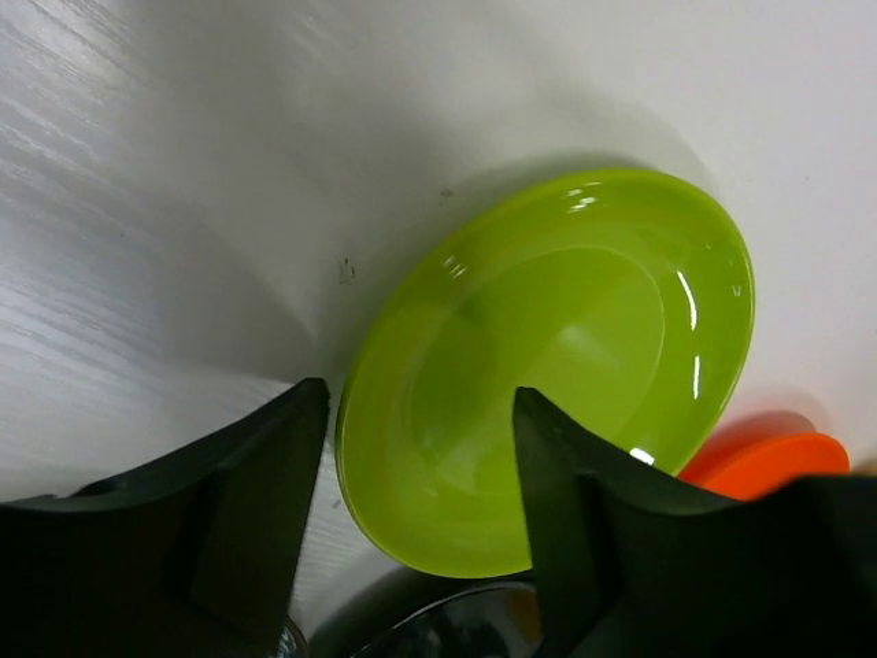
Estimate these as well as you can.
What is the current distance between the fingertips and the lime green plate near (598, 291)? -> Approximately 69 millimetres
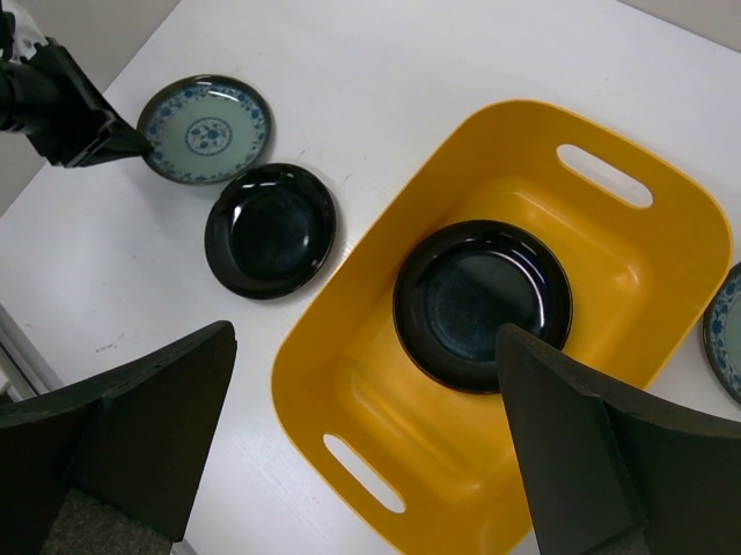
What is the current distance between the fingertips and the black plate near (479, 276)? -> Approximately 265 millimetres
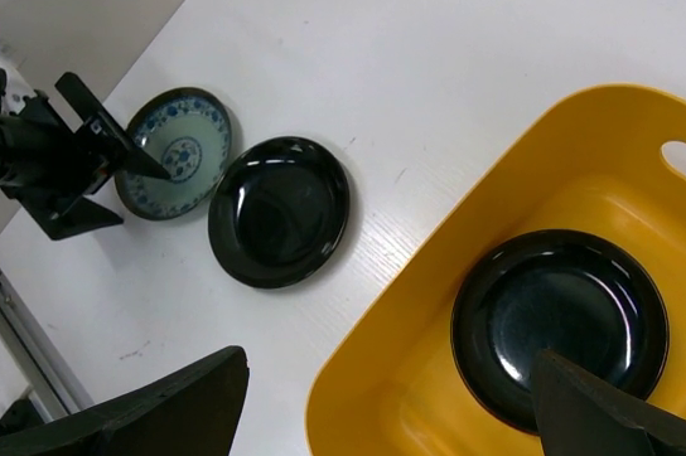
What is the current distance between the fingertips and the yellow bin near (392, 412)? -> Approximately 270 millimetres
